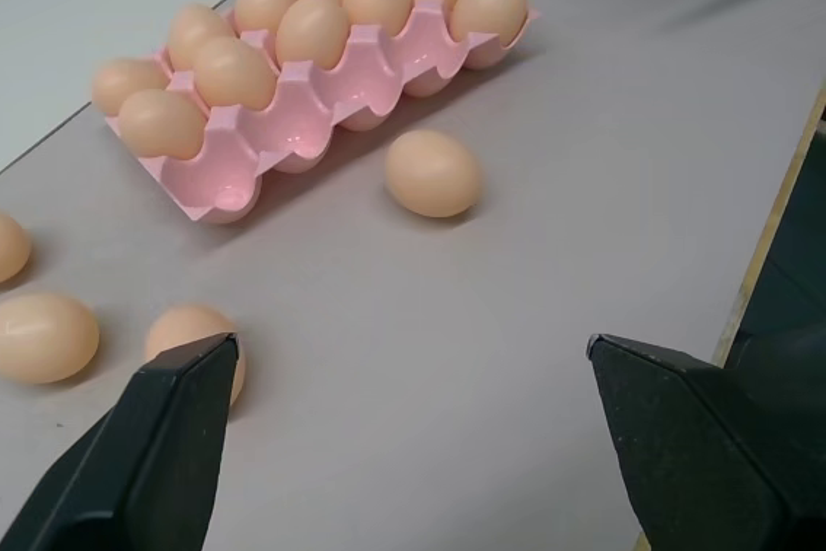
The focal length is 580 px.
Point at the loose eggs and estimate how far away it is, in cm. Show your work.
Position in the image: (37, 337)
Endpoints: (37, 293), (37, 384)
Span in pixels = 384 - 293 = 91 px
Real span ≈ 3.8 cm
Depth = focal length × real span / span in pixels = 580 × 3.8 / 91 = 24.2 cm
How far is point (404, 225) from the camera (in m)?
0.276
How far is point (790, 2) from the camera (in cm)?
33.6
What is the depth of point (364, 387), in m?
0.232
